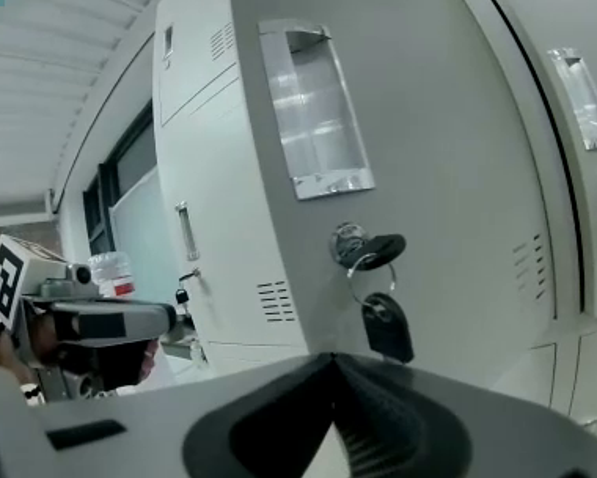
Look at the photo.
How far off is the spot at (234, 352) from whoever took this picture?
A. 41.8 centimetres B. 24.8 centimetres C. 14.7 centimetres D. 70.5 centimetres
A. 41.8 centimetres
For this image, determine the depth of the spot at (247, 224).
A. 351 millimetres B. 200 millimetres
A. 351 millimetres
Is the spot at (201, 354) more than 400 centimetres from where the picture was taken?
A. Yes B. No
B. No
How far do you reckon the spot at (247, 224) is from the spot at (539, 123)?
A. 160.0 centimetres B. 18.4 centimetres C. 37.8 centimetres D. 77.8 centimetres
C. 37.8 centimetres
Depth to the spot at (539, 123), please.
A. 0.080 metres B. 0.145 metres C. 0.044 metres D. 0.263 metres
B. 0.145 metres
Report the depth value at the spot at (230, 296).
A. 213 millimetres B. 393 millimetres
B. 393 millimetres
